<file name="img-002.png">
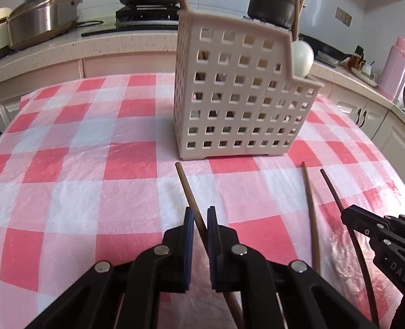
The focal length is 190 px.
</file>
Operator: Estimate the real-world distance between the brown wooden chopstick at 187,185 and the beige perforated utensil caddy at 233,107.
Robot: Roughly 8.1 cm
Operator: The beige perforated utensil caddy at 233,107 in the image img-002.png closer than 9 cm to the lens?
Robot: No
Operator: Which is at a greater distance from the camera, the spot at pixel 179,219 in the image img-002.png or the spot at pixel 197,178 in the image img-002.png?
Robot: The spot at pixel 197,178 in the image img-002.png
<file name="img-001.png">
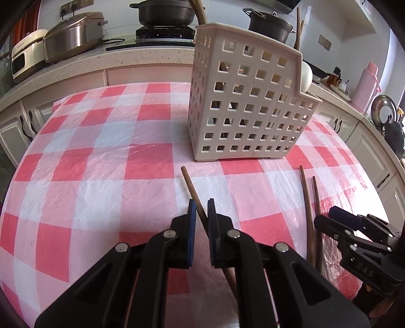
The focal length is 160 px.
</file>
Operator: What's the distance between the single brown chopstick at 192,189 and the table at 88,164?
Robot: Roughly 13.3 cm
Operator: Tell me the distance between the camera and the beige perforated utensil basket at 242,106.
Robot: Roughly 13.3 cm
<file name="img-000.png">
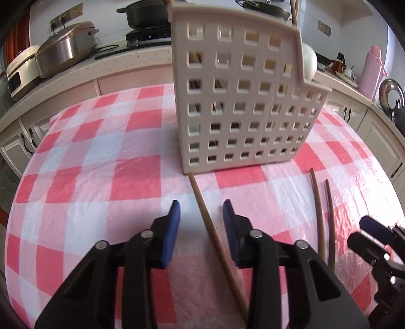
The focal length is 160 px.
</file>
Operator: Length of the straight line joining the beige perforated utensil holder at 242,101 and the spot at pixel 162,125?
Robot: Roughly 14.5 cm
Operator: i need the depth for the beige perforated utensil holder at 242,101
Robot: Roughly 10.3 cm
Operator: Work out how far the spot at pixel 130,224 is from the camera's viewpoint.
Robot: Roughly 12.2 cm
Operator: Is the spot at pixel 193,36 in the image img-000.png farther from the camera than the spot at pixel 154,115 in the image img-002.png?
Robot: No
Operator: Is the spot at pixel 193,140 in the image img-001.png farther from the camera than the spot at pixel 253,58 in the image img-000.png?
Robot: Yes
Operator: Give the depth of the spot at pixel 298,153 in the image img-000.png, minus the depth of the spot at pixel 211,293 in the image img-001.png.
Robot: 9.7 cm
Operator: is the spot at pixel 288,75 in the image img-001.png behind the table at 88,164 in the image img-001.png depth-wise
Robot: No
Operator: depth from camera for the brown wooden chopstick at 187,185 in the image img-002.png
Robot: Roughly 17.2 cm
